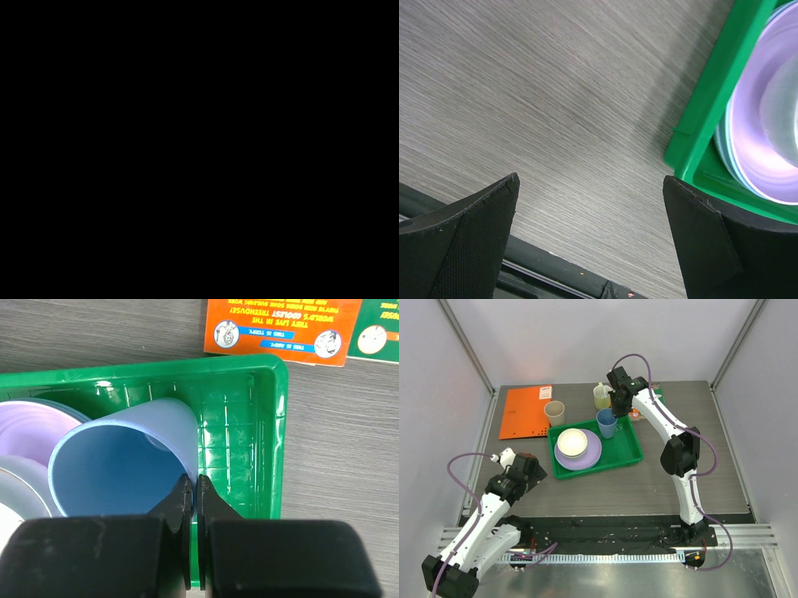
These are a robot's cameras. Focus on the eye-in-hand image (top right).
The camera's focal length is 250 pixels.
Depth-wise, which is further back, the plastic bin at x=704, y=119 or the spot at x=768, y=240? the plastic bin at x=704, y=119
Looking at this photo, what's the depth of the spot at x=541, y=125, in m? approximately 0.23 meters
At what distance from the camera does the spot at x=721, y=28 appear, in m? approximately 0.24 meters
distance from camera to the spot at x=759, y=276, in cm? approximately 7 centimeters
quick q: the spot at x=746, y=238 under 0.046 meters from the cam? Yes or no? no
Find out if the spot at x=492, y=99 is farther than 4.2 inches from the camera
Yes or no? yes
